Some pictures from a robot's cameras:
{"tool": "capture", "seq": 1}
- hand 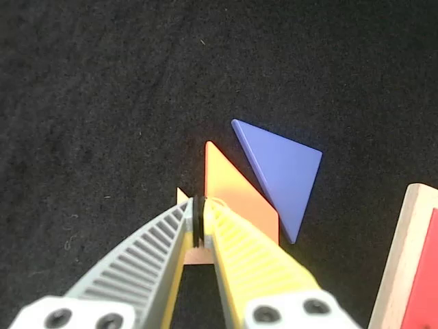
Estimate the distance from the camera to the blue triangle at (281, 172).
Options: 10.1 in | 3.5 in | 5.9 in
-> 5.9 in
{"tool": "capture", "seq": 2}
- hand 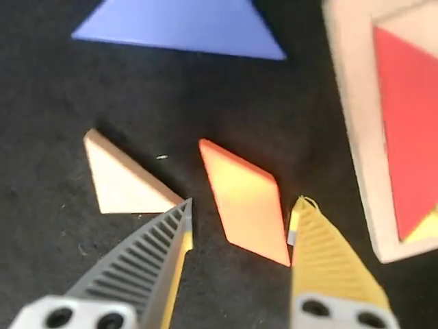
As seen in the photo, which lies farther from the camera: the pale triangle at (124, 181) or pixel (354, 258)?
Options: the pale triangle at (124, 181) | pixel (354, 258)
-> the pale triangle at (124, 181)
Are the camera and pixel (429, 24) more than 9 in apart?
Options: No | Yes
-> No
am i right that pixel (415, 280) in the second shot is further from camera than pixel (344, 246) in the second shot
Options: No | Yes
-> Yes
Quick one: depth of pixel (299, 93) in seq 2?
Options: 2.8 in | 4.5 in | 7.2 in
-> 4.5 in
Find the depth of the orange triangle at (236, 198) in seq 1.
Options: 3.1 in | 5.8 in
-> 5.8 in
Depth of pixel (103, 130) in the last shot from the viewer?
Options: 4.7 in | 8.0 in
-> 4.7 in
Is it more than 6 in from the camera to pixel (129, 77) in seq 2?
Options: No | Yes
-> No
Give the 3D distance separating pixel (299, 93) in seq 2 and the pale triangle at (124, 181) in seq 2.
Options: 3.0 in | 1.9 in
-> 3.0 in
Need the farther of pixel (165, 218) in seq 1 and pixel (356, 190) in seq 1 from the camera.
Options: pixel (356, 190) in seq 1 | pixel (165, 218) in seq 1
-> pixel (356, 190) in seq 1
